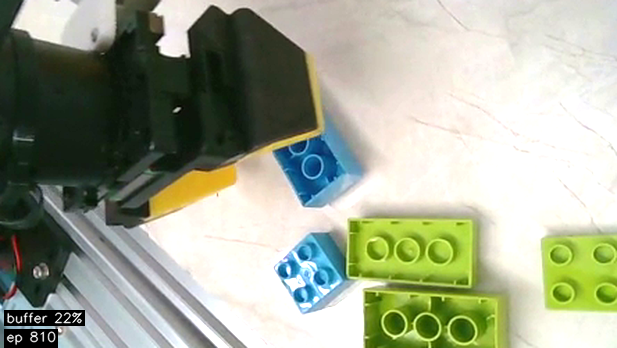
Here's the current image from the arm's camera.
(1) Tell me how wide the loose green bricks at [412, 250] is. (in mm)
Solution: 32 mm.
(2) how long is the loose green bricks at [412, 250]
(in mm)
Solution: 65 mm.
